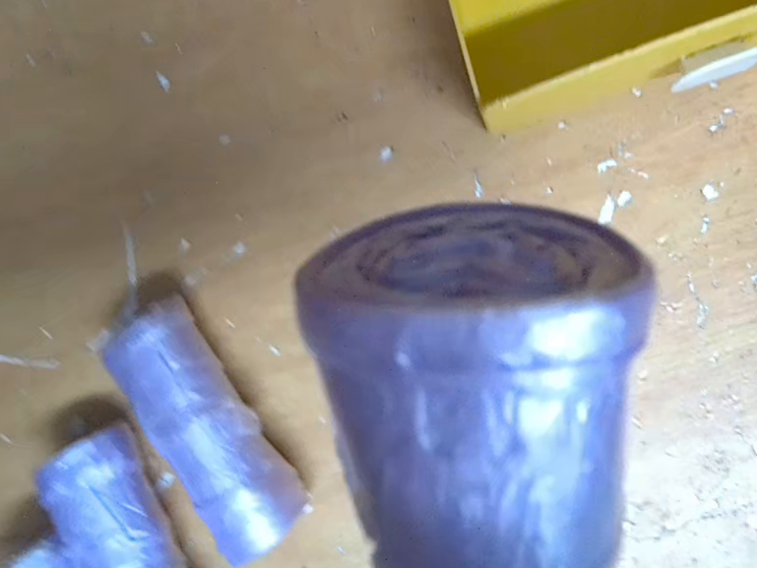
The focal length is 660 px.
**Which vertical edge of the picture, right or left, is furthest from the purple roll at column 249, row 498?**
right

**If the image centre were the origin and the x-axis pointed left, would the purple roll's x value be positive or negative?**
positive

